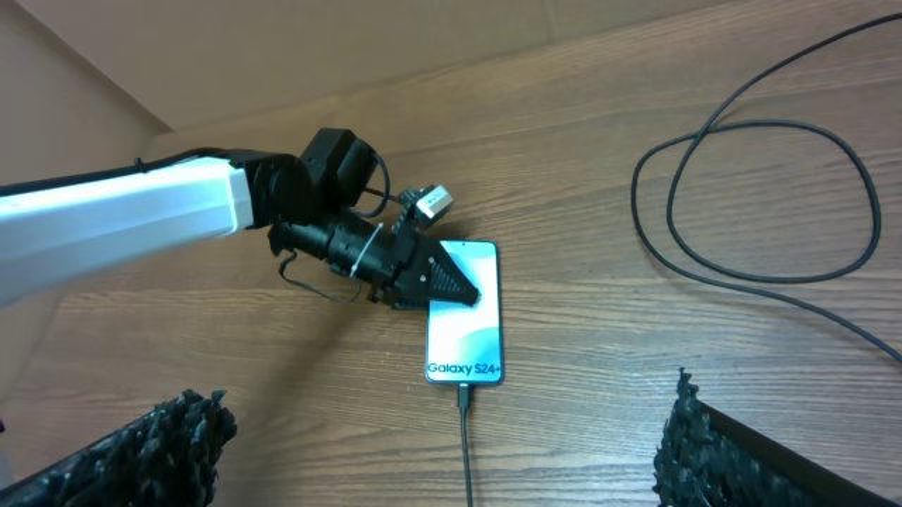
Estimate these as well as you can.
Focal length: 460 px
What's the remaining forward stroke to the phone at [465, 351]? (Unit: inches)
11.9 inches

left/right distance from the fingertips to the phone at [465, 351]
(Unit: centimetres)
Right 1.7 centimetres

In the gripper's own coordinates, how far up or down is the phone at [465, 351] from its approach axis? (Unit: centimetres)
Down 20.9 centimetres

